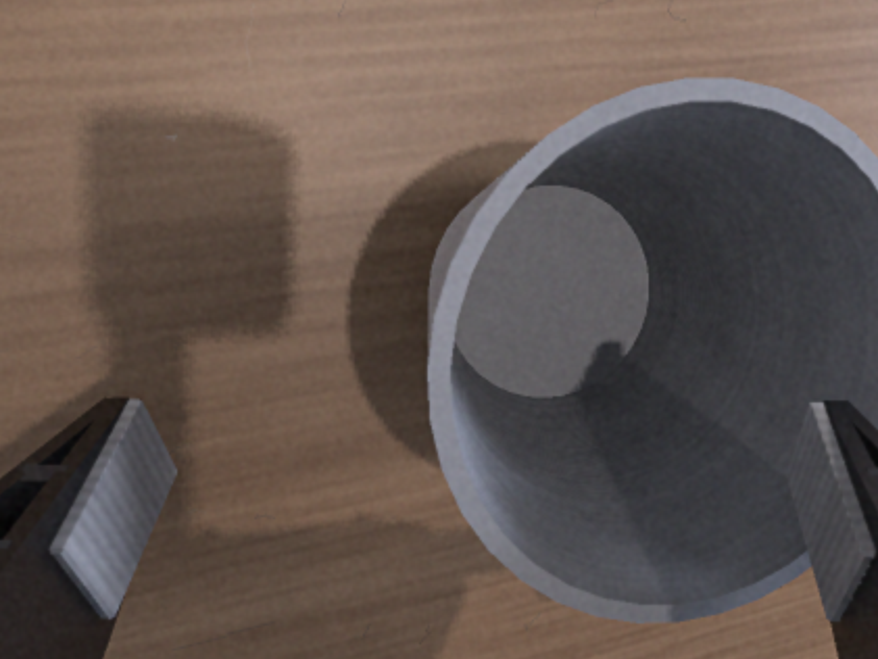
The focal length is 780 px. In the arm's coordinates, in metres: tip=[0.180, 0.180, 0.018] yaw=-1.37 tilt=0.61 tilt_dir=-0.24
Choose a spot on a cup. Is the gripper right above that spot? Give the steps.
Cup: pixel (668, 343)
Where the gripper would land if it went straight down: (465, 416)
Offset right in the picture ~ 0.056 m
Offset up in the picture ~ 0.003 m
Picture right, in the arm's axes = (cos(yaw), sin(yaw)) = (cos(-1.37), sin(-1.37)) = (0.199, -0.980)
Picture up, in the arm's axes = (-sin(yaw), cos(yaw)) = (0.980, 0.199)
Move = offset right * picture right + offset up * picture up = 0.056 * (0.199, -0.980) + 0.003 * (0.980, 0.199) = (0.014, -0.054) m
Target = tip + move = (0.180, 0.180) + (0.014, -0.054) = (0.194, 0.126) m
Length of the move = sqrt(0.014**2 + (-0.054)**2) = 0.056 m
Lined up (within 0.02 m)? 0.056 >= 0.02, so no
